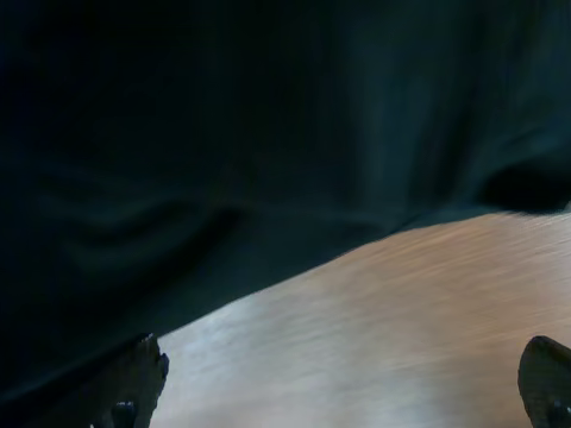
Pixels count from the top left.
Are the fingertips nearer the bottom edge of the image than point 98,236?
Yes.
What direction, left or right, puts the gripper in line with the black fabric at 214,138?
Left, no doubt.
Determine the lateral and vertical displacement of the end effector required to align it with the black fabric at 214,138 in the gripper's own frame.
Move 5.6 centimeters to the left and 3.1 centimeters up.
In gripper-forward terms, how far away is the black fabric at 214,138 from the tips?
Around 9.4 centimeters to go.
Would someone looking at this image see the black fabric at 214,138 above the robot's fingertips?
Yes.
